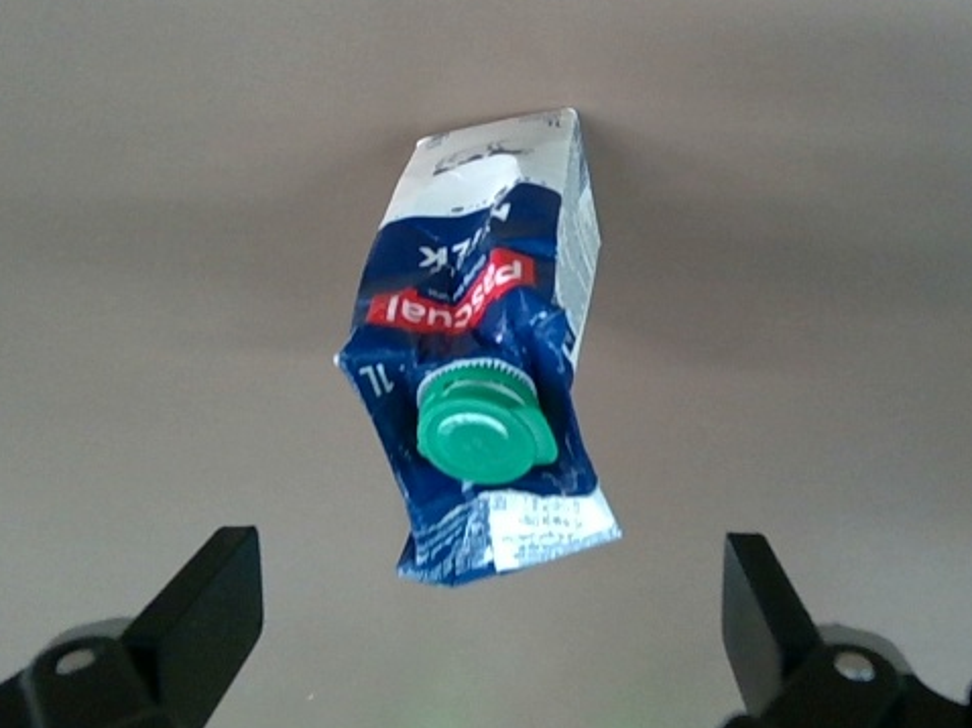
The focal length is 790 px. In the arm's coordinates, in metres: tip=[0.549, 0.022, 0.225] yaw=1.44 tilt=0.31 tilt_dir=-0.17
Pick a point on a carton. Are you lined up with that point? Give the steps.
Carton: at (489, 365)
Where the gripper would land: (508, 454)
Error right in the image: about -0.005 m
Error up in the image: about 0.020 m
Image right, in the arm's axes = (cos(yaw), sin(yaw)) = (cos(1.44), sin(1.44)) = (0.130, 0.991)
Image up, in the arm's axes = (-sin(yaw), cos(yaw)) = (-0.991, 0.130)
Move = error right * image right + error up * image up = -0.005 * (0.130, 0.991) + 0.020 * (-0.991, 0.130) = (-0.020, -0.002) m
Target = tip + move = (0.549, 0.022) + (-0.020, -0.002) = (0.529, 0.020) m
Distance to move = sqrt((-0.020)^2 + (-0.002)^2) = 0.02010 m
Lined up (within 0.02 m)? 0.02010 >= 0.02, so no
